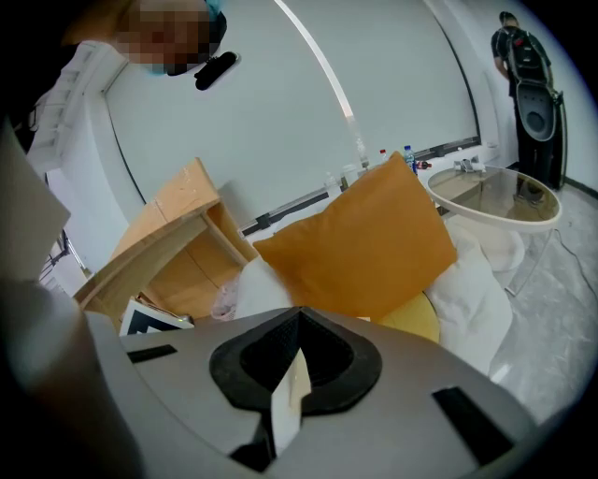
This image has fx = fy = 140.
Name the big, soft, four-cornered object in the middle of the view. An orange-brown pillow.
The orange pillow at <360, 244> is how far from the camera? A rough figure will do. 31 centimetres.
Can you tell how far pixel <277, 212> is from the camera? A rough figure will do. 105 centimetres.
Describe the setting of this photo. It is an indoor room with pale walls, a large whiteboard-like panel and a shiny grey floor.
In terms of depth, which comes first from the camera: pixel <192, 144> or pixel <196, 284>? Pixel <192, 144>.
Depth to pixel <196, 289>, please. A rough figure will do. 93 centimetres.
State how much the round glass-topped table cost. Can't tell from the photo.
